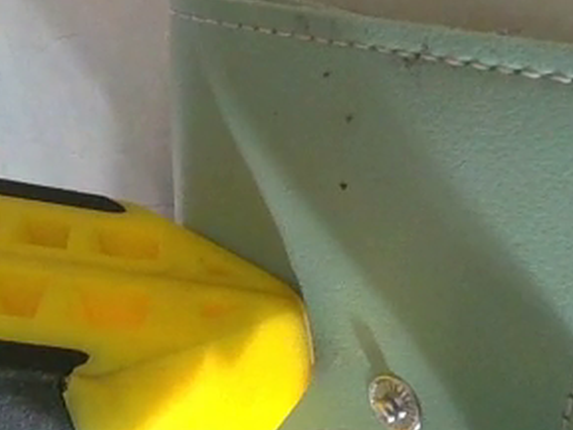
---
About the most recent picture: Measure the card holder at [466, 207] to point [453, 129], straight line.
About 1 centimeter.

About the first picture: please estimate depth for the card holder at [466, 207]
About 9 centimeters.

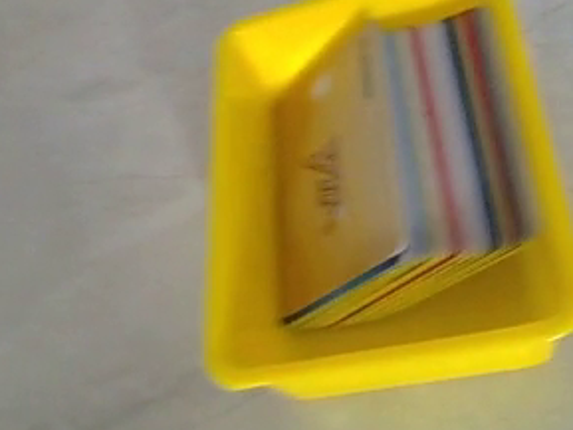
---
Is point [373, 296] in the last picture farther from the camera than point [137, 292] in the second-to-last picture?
Yep.

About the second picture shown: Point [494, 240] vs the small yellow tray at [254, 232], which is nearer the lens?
Point [494, 240].

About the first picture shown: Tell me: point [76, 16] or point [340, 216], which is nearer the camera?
Point [340, 216].

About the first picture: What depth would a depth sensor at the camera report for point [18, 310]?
About 10 centimeters.

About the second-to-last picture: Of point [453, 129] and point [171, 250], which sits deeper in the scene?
Point [171, 250].

